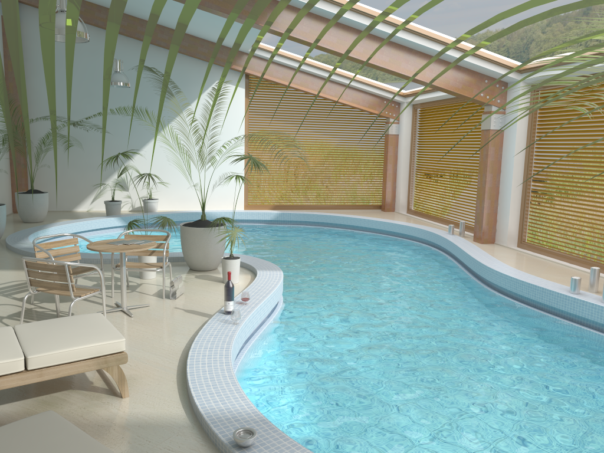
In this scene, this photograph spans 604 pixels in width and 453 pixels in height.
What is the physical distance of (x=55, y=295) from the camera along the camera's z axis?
5.29 meters

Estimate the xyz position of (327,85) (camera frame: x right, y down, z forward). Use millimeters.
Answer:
(689, -3780, 14054)

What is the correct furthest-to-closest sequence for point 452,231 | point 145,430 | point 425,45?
point 452,231 → point 425,45 → point 145,430

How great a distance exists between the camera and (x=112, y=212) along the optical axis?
12596 mm

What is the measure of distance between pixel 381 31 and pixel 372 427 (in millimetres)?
6890

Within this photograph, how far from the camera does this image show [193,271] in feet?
24.3

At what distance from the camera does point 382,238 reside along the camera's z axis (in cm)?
1204

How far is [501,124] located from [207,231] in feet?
19.8

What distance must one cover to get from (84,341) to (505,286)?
228 inches

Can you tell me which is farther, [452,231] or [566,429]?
[452,231]

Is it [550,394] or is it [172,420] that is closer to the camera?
[172,420]

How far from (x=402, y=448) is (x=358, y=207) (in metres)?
11.9

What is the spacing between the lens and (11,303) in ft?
18.9

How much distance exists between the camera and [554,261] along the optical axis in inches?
338

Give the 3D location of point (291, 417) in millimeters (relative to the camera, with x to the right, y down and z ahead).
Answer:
(-83, 1452, 3981)

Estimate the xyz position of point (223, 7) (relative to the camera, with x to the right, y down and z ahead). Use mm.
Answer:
(-1264, -3536, 8462)

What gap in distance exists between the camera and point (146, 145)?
13.6 meters

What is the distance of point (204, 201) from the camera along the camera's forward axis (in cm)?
749

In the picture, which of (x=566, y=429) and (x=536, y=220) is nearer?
(x=566, y=429)

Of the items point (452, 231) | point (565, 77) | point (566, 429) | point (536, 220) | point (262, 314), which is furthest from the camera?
point (452, 231)

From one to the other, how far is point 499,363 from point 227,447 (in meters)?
3.17

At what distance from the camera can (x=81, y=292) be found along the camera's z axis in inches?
195

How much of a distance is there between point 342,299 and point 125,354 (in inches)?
154
